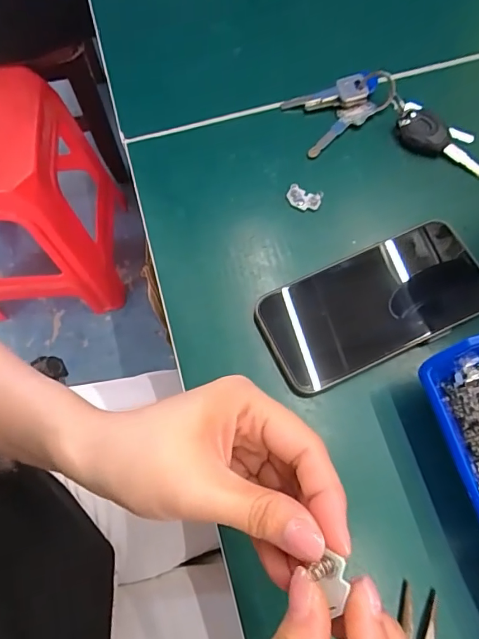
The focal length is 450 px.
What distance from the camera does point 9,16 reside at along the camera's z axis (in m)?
0.733

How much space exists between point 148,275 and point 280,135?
0.410m

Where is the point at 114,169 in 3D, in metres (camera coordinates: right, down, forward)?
(-0.322, -0.384, 1.138)

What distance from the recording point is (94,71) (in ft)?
2.847

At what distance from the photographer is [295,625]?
158 millimetres

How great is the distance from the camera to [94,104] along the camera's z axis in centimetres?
95.9

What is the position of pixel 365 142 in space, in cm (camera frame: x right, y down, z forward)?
(10.4, -14.7, 38.3)

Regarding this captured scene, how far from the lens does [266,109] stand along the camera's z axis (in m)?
0.394

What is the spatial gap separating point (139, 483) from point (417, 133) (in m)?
0.346

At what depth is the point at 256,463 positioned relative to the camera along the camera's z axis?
213 mm

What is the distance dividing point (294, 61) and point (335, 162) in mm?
225

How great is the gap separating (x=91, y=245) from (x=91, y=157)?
0.278 m

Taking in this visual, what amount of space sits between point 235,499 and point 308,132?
316mm

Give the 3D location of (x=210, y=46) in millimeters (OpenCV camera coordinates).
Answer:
(-33, -296, 491)

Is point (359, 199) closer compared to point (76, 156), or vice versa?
point (359, 199)

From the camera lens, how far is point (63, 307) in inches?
43.64

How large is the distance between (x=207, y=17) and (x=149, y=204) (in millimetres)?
246

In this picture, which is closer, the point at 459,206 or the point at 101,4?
the point at 459,206

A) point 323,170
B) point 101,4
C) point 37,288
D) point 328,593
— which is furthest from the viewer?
point 37,288

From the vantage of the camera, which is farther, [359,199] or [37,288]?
[37,288]

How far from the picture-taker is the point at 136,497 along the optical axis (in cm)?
18.1

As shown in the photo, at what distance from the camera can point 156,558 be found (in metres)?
0.465

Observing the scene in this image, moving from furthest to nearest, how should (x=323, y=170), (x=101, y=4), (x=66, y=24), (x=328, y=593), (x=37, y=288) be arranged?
(x=37, y=288) > (x=66, y=24) > (x=101, y=4) > (x=323, y=170) > (x=328, y=593)
